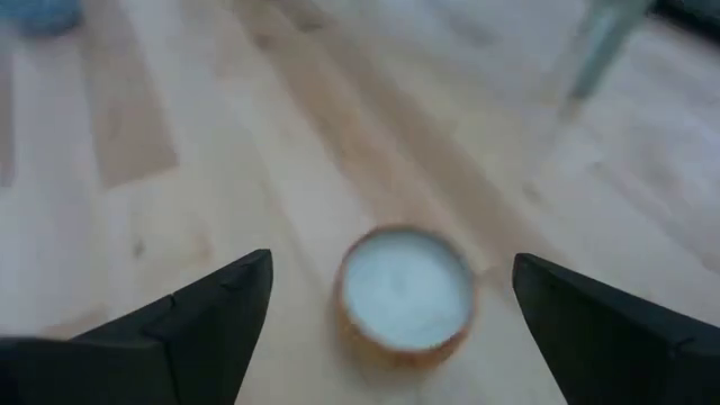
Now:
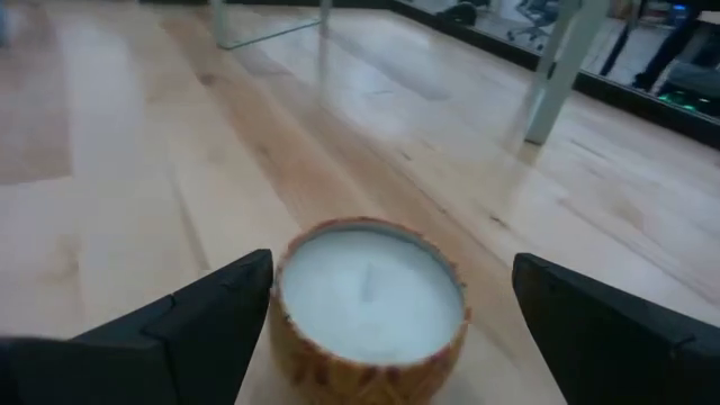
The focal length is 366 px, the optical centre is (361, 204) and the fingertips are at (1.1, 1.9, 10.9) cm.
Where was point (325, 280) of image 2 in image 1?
[377, 277]
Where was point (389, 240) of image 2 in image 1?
[425, 242]
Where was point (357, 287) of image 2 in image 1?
[399, 283]
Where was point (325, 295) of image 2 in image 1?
[376, 289]
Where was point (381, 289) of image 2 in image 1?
[415, 285]
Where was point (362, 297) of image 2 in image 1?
[403, 291]
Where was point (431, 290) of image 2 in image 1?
[450, 286]
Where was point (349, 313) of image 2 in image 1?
[393, 302]
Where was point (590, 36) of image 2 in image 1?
out of view
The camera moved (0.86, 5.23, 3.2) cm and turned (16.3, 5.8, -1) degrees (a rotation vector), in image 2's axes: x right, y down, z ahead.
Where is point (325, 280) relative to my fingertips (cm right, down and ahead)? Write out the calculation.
Match in image 1: (377, 277)
Lens distortion: small
With the camera's turn undone = (377, 277) rotated by (-16.3, -5.8, 1) degrees = (337, 395)
Disparity in y = 395 - 280 = 115 px
Pixels from centre = 395 - 204 = 191 px
Depth = (focal length * move down - pixels from centre * move ahead) / disparity = (366 * 5.23 - 191 * 3.2) / 115 = (1914.18 - 611.2) / 115 = 1302.98 / 115 = 11.3 cm
Right of the camera = (x - centre x) * depth / focal length = (325 - 361) * 11.3 / 366 = -1.1 cm
Down from the camera = (y - centre y) * depth / focal length = (280 - 204) * 11.3 / 366 = 2.3 cm
From the fingertips = (right, down, depth) - fingertips = (-1.1, 2.3, 11.3) - (1.1, 1.9, 10.9) = (-2.2, 0.4, 0.4) cm
Would the fingertips close on that exact spot? maybe
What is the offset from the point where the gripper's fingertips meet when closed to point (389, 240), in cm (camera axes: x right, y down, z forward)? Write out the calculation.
Match in image 1: (425, 242)
Lens distortion: small
With the camera's turn undone = (425, 242) rotated by (-16.3, -5.8, 1) degrees = (389, 353)
Disparity in y = 353 - 240 = 113 px
Pixels from centre = 353 - 204 = 149 px
Depth = (focal length * move down - pixels from centre * move ahead) / disparity = (366 * 5.23 - 149 * 3.2) / 113 = (1914.18 - 476.8) / 113 = 1437.38 / 113 = 12.7 cm
Right of the camera = (x - centre x) * depth / focal length = (389 - 361) * 12.7 / 366 = 1.0 cm
Down from the camera = (y - centre y) * depth / focal length = (240 - 204) * 12.7 / 366 = 1.2 cm
From the fingertips = (right, down, depth) - fingertips = (1.0, 1.2, 12.7) - (1.1, 1.9, 10.9) = (-0.1, -0.7, 1.8) cm
Would the fingertips close on that exact spot? no
